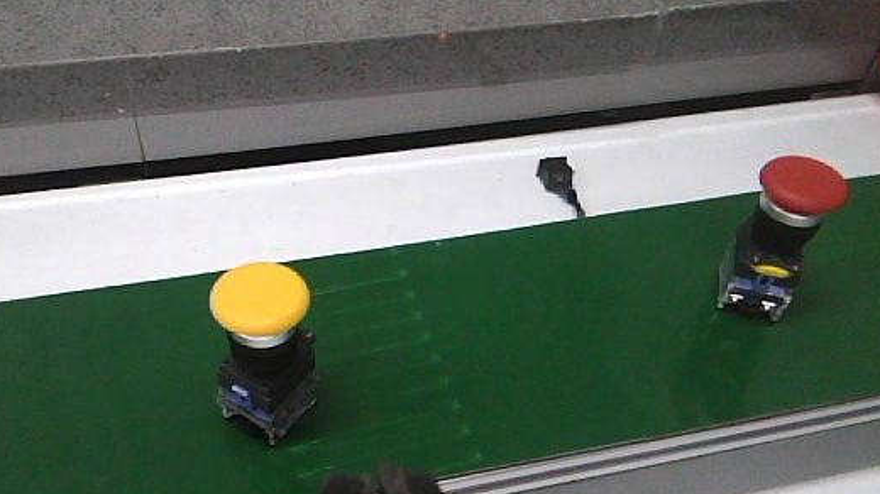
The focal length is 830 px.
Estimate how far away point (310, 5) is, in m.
0.574
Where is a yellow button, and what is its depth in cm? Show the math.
Position in the image: (259, 300)
Edges: (210, 299), (308, 299)
Span in the image = 308 - 210 = 98 px
True span ≈ 3.7 cm
Depth = focal length · true span / span in the image = 830 · 3.7 / 98 = 31.3 cm
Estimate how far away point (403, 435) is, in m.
0.369
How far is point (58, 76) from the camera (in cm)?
52.1
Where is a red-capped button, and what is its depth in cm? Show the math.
Position in the image: (801, 185)
Edges: (764, 186), (848, 186)
Span in the image = 848 - 764 = 84 px
True span ≈ 3.6 cm
Depth = focal length · true span / span in the image = 830 · 3.6 / 84 = 35.6 cm
